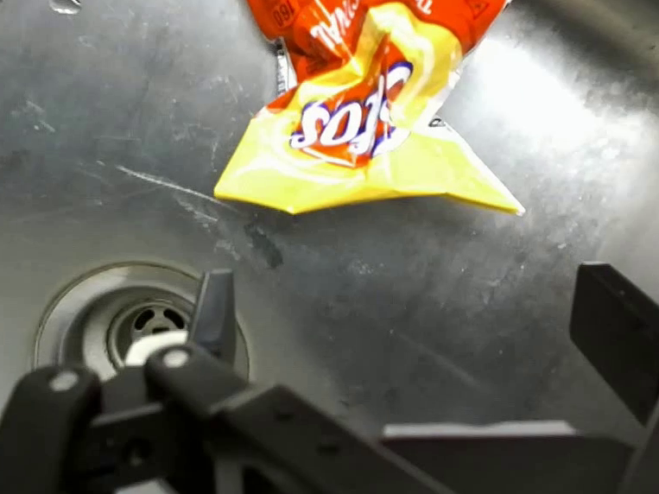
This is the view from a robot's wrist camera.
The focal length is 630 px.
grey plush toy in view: No.
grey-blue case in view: No.
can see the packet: Yes.
